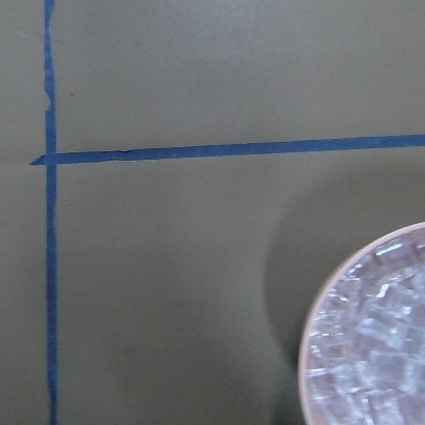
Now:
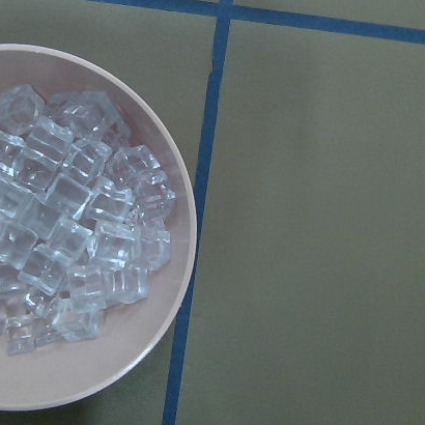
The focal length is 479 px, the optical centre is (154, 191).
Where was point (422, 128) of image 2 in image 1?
out of view
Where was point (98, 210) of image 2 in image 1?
out of view
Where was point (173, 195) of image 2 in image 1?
out of view
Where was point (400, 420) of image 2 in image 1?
out of view
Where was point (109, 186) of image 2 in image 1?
out of view
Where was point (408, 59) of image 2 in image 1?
out of view
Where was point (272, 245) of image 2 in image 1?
out of view
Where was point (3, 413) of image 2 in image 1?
out of view
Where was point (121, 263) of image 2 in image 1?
out of view
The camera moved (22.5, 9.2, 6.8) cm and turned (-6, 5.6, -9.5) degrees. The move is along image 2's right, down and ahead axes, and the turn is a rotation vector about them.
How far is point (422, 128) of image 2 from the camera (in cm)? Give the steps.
Same point in image 1: out of view, so can't triangulate
Estimated depth ≈ 35.5 cm
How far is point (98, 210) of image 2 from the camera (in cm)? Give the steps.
Same point in image 1: out of view, so can't triangulate
Estimated depth ≈ 30.4 cm
